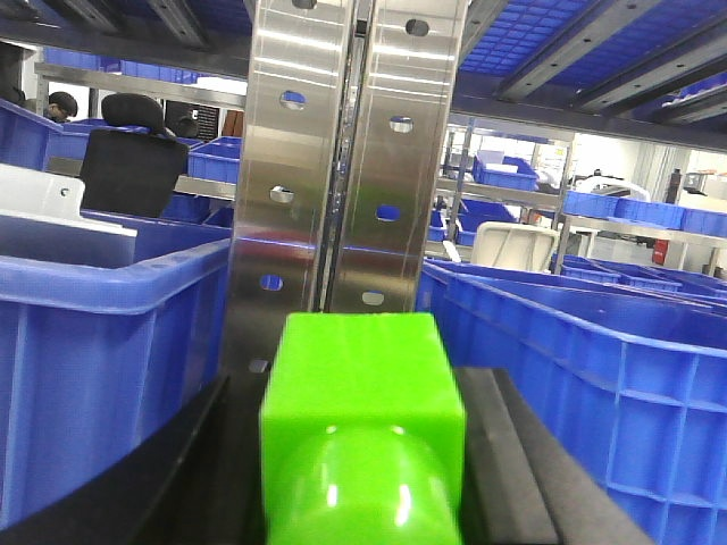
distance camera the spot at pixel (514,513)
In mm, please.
approximately 73 millimeters
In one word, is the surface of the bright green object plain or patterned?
Plain
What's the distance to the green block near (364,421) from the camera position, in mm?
approximately 83 millimeters
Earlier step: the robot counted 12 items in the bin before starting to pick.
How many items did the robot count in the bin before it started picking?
The robot counted 12 items in the bin.
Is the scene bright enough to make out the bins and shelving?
Yes, the scene is well lit and the bins and shelving are easy to see.
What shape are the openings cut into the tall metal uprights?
The openings in the metal uprights are rounded ovals.
